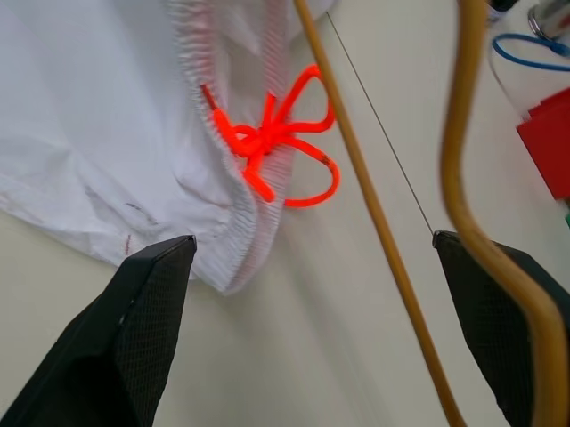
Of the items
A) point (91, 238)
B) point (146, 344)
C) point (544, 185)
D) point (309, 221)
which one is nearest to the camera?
point (146, 344)

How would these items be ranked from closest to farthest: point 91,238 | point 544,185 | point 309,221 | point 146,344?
point 146,344 → point 91,238 → point 309,221 → point 544,185

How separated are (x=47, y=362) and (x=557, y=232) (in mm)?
513

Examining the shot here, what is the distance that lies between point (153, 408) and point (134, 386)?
0.037 feet

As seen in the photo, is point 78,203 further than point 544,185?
No

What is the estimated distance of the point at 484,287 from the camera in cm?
7.5

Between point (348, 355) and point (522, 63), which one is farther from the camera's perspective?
point (522, 63)

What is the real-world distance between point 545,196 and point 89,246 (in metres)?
0.488

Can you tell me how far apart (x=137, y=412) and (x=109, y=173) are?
158mm

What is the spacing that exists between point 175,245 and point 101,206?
0.122 meters

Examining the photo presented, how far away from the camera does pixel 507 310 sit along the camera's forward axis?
0.221 ft

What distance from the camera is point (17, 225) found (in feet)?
0.567

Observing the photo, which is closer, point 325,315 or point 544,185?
point 325,315

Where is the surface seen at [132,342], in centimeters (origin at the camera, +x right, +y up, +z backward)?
(-2.7, -2.3, -6.3)

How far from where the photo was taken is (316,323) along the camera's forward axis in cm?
24.3

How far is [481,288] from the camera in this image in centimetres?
7.6

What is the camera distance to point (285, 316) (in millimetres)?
234

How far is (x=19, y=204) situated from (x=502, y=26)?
0.578 metres

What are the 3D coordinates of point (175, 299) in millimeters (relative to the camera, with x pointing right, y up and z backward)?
(-26, -21, -86)

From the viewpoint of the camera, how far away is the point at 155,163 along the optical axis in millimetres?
200

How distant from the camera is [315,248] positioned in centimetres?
25.5

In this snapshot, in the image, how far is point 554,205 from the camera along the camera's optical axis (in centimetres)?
42.6

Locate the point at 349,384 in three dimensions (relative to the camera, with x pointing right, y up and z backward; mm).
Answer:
(47, -118, -240)
